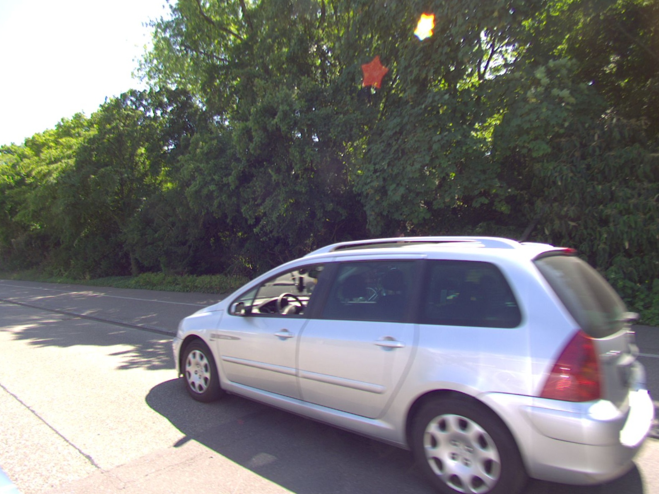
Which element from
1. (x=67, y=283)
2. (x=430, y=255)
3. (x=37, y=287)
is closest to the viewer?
(x=430, y=255)

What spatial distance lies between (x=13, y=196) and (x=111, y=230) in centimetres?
1523

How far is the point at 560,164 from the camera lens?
7.94 metres

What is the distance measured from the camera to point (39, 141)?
2740 cm

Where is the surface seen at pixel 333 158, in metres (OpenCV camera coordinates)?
(0.12, -2.71, 12.98)

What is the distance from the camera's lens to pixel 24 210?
3174 cm

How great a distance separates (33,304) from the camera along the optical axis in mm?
10159

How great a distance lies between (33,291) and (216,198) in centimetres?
733

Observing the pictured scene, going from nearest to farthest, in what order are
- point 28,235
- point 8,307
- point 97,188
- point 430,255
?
point 430,255 < point 8,307 < point 97,188 < point 28,235

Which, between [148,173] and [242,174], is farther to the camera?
[148,173]

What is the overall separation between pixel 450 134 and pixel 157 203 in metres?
15.5

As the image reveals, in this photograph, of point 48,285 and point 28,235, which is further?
point 28,235

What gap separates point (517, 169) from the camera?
32.8 ft

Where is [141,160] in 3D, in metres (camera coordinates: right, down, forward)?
(-12.10, -5.46, 25.81)

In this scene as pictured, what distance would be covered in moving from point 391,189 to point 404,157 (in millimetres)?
710

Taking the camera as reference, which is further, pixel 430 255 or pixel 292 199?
pixel 292 199

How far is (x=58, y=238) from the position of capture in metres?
30.2

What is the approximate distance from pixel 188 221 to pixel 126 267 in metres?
6.90

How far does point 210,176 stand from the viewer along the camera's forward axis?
12872mm

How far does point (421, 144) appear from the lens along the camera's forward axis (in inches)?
352

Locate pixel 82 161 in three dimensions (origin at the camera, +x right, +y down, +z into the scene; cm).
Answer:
(-1229, -415, 1977)

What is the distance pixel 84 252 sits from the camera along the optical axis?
22563mm

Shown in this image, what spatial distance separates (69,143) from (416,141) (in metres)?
22.7
